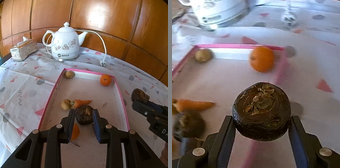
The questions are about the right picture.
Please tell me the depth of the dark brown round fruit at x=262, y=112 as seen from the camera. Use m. roughly 0.107m
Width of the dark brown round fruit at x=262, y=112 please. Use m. roughly 0.040m
